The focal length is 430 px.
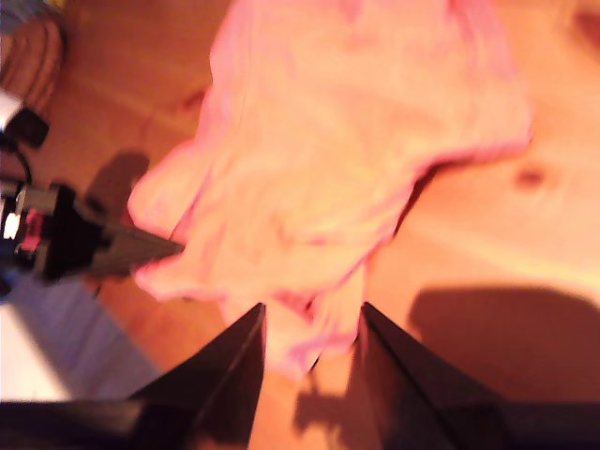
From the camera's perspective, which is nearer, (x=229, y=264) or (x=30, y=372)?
(x=229, y=264)

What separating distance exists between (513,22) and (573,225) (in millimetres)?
128

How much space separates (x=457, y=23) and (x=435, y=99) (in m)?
0.053

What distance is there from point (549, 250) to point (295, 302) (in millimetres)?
142

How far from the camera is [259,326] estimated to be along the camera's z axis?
11.3 centimetres

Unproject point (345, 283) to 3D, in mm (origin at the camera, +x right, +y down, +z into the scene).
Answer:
(24, 35, 257)

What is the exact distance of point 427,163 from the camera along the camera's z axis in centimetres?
24.9

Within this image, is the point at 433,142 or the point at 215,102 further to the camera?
the point at 215,102

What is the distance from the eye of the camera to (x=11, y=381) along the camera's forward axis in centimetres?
40.9

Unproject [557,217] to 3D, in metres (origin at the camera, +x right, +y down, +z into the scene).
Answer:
(0.122, -0.003, 0.207)

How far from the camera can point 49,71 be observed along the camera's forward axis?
565 mm

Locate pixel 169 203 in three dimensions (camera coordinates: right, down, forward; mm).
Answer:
(-108, -17, 339)

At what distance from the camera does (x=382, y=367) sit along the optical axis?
0.343 feet

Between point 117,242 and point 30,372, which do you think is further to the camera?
point 30,372

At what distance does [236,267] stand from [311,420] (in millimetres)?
109

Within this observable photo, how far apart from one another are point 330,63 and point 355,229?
0.452ft

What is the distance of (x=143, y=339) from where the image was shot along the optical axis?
0.342m

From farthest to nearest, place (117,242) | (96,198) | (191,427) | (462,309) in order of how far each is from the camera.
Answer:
(96,198)
(117,242)
(462,309)
(191,427)

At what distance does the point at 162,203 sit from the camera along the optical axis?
1.118 feet

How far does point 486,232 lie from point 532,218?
0.022 m

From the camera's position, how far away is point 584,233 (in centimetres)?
19.9

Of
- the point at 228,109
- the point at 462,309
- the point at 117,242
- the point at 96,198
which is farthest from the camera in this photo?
the point at 96,198

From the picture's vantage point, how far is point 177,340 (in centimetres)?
32.1
